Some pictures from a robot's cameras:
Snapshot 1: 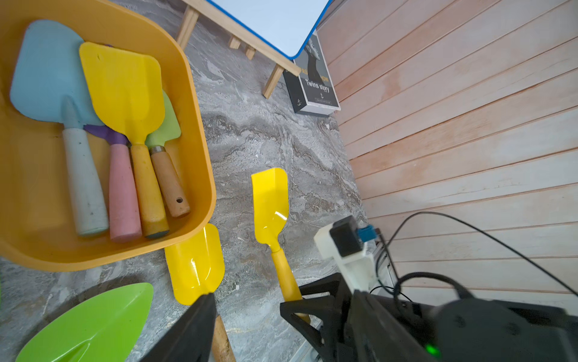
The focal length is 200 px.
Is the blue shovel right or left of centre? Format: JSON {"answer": "left"}
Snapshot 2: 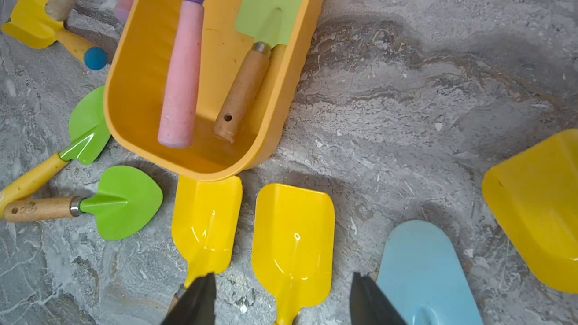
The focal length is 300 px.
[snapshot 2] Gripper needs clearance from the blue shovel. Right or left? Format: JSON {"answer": "left"}
